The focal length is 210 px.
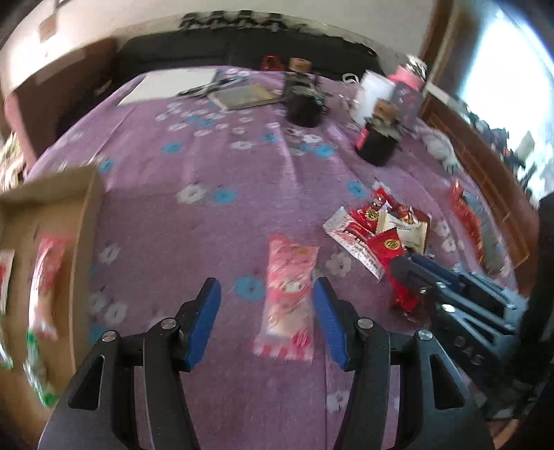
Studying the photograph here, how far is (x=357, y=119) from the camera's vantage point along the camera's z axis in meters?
0.341

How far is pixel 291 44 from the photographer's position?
949 mm

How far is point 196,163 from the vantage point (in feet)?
0.725

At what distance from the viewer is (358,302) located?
0.158 meters

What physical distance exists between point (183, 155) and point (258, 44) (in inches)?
48.70

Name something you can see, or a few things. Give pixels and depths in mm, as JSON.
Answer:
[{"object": "pink snack packet", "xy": [289, 297], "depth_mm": 154}, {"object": "cardboard box", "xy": [82, 215], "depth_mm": 124}, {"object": "purple flowered cloth", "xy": [207, 166], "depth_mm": 221}]

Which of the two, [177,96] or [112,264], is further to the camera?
[177,96]

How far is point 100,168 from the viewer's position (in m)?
0.198

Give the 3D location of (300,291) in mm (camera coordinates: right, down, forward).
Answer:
(26, 50, 158)

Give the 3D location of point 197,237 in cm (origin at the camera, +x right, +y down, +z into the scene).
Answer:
(-5.7, 0.9, 17.1)

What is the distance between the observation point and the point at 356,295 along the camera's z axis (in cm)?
16.2

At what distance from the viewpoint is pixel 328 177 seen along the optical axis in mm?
233

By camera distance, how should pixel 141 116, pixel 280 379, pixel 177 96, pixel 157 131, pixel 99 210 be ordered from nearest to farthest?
pixel 280 379 → pixel 99 210 → pixel 157 131 → pixel 141 116 → pixel 177 96

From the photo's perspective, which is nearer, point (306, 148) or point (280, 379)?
point (280, 379)

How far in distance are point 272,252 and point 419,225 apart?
157 millimetres

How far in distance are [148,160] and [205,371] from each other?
0.739 feet

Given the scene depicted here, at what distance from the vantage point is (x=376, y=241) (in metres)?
0.162

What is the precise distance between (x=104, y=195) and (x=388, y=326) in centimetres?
30.5
